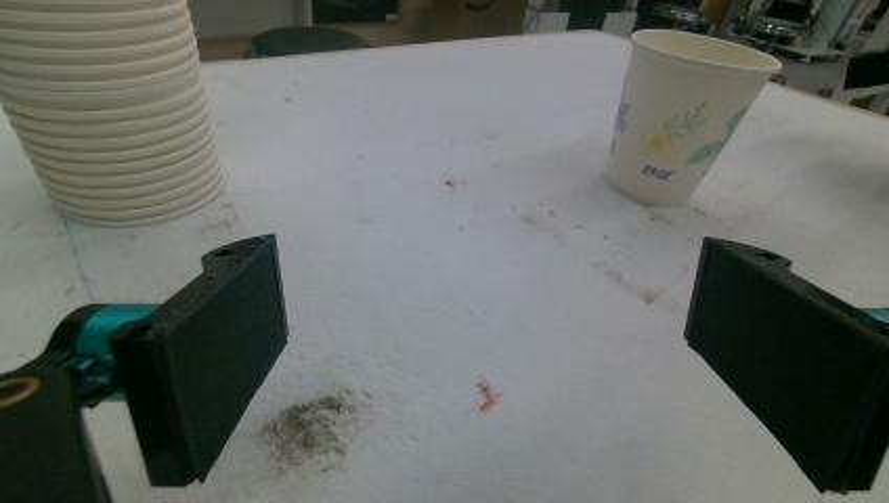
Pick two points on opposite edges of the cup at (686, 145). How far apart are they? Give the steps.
Physical size ≈ 9.6 cm
Endpoints: (675, 203), (709, 39)
Size in pixels = sqrt((709 - 675)^2 + (203 - 39)^2) = 167 px
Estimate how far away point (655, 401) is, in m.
0.154
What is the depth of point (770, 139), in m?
0.383
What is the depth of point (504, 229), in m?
0.224
